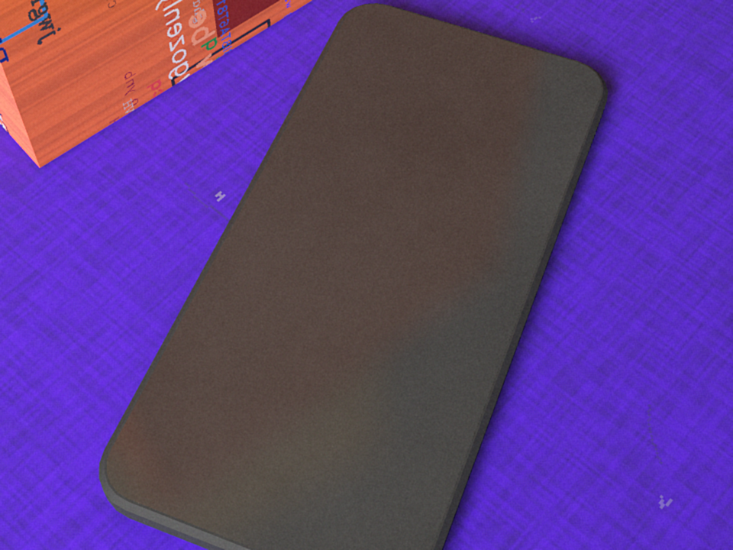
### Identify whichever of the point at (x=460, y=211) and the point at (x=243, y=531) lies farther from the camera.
The point at (x=460, y=211)

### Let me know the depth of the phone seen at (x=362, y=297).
27.7 cm

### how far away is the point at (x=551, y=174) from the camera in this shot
29.6 cm

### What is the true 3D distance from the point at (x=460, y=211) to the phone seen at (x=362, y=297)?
3.4 cm

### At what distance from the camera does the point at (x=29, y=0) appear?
26.3 cm

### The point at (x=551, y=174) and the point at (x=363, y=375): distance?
7.3 cm

